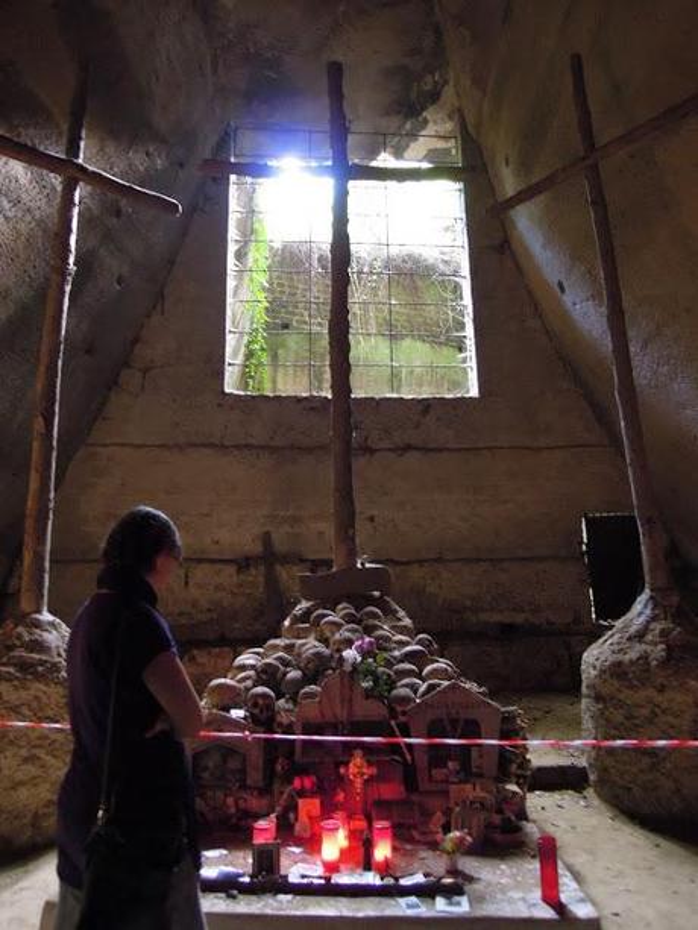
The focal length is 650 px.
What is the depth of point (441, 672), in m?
3.816
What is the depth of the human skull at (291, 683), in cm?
382.4
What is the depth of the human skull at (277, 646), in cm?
437.5
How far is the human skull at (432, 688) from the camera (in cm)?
365.2
